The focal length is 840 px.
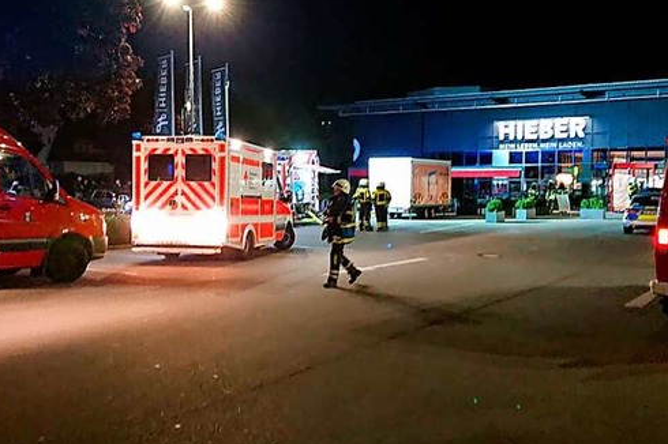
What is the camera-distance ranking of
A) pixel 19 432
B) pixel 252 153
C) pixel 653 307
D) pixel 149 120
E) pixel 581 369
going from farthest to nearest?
pixel 149 120 > pixel 252 153 > pixel 653 307 > pixel 581 369 > pixel 19 432

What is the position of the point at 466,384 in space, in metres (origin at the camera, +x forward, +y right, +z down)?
(6.96, 1.10, 1.35)

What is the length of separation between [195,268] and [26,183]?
3.68 meters

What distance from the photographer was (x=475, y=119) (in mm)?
56156

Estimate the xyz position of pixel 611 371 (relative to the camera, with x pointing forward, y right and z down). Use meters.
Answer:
(7.51, 2.48, 1.34)

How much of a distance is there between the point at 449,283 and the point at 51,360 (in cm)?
727

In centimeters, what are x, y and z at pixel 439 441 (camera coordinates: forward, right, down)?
(546, 69, 143)

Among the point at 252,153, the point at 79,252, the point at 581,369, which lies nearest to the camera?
the point at 581,369

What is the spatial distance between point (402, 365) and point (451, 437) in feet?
6.86

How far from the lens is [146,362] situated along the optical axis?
25.1 ft

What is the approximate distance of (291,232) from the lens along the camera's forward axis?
2060cm

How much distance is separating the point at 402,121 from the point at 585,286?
4635 centimetres

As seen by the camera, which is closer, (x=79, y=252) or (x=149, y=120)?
(x=79, y=252)

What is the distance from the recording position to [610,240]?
80.9ft

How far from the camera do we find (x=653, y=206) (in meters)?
28.0

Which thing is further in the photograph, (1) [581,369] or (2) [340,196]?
(2) [340,196]

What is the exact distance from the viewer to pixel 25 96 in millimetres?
20301

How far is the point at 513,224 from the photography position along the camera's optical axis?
35329 mm

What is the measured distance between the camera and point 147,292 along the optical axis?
40.3ft

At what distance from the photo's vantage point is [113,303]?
11235 millimetres

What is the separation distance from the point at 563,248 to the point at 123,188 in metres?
31.7

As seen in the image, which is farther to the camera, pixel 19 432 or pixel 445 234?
pixel 445 234

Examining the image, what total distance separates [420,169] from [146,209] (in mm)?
24725
